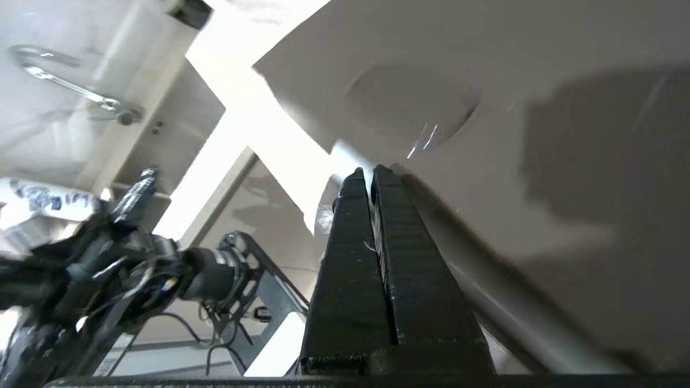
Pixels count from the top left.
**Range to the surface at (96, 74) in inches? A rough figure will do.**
42 in

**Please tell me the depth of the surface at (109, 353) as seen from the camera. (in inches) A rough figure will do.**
20 in

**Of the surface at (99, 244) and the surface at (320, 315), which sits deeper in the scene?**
the surface at (99, 244)

